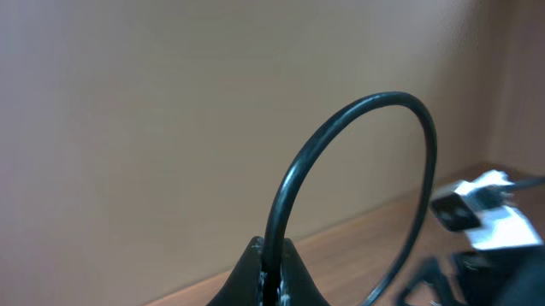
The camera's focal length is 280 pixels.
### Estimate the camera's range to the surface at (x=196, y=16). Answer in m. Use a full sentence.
The surface at (x=196, y=16) is at a depth of 0.507 m.

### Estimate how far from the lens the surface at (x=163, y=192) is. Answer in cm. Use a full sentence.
The camera sees the surface at (x=163, y=192) at a depth of 59.2 cm.

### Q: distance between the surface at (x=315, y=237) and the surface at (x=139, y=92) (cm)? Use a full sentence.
The straight-line distance between the surface at (x=315, y=237) and the surface at (x=139, y=92) is 57.7 cm.

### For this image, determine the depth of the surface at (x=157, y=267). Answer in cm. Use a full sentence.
The surface at (x=157, y=267) sits 64.7 cm from the camera.

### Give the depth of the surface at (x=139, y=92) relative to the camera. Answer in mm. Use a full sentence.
In this image, the depth of the surface at (x=139, y=92) is roughly 513 mm.

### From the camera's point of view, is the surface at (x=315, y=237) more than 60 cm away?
Yes.

